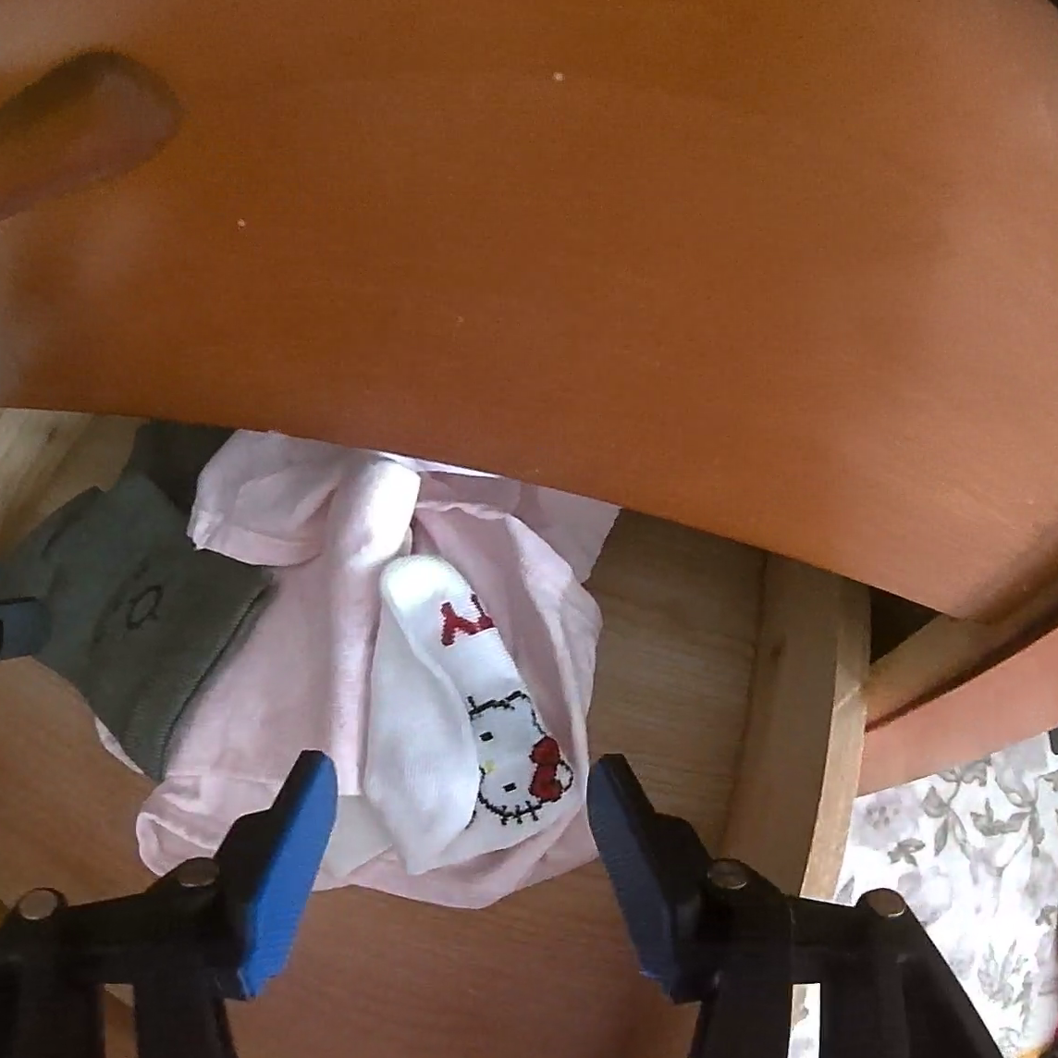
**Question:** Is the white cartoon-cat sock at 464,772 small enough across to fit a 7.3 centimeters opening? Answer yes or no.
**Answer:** Yes.

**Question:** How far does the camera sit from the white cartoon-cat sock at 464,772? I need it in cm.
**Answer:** The range from the camera to the white cartoon-cat sock at 464,772 is 13.3 centimeters.

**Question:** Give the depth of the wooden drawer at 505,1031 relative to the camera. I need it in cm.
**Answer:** In camera coordinates, the wooden drawer at 505,1031 has a depth of 14.1 centimeters.

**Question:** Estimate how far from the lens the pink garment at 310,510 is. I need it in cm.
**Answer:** The camera sees the pink garment at 310,510 at a depth of 15.3 centimeters.

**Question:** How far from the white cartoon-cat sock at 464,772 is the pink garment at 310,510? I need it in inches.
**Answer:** A straight line from the pink garment at 310,510 to the white cartoon-cat sock at 464,772 would be 3.2 inches long.

